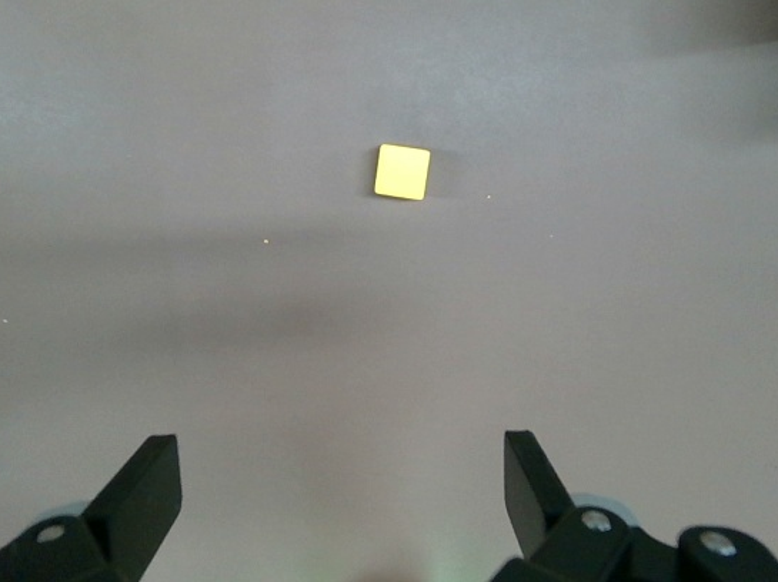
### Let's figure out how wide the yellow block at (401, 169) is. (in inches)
2.0 in.

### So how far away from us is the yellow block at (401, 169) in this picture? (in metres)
0.557 m.

